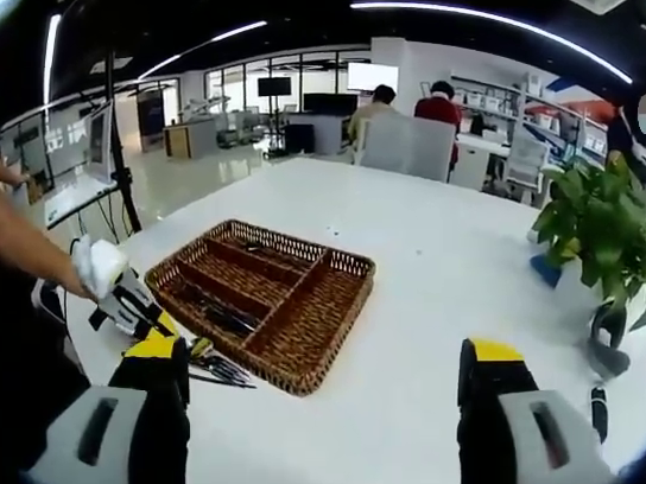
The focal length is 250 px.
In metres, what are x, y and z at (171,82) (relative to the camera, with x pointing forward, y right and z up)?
(4.824, -4.103, 4.268)

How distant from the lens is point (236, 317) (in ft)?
1.213

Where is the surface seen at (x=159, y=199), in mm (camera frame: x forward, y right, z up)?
(2818, -2191, 543)

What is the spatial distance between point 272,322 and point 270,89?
4277mm

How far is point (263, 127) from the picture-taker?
5.474m

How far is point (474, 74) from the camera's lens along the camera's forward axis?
3.217 meters

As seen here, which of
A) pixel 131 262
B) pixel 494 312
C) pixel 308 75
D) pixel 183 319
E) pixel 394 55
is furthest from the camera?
pixel 308 75

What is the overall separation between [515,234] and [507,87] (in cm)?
442.7

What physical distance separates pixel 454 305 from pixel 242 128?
19.633ft

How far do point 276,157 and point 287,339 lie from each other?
437.3 cm

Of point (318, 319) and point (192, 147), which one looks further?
point (192, 147)

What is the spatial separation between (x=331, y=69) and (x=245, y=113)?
2277mm

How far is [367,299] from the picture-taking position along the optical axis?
1.421ft

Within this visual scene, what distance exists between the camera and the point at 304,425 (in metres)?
0.236

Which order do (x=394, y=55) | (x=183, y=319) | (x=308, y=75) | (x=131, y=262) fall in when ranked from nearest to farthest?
(x=183, y=319), (x=131, y=262), (x=394, y=55), (x=308, y=75)

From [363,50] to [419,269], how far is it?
5.724m

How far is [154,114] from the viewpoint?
4.876 m

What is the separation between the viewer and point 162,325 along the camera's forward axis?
0.909ft

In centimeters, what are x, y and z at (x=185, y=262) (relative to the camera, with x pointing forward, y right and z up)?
(42.0, -25.7, -4.1)

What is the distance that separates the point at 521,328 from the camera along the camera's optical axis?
1.132 feet

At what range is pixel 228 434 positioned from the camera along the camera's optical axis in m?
0.212

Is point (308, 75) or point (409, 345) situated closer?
point (409, 345)

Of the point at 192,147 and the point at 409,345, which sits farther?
the point at 192,147
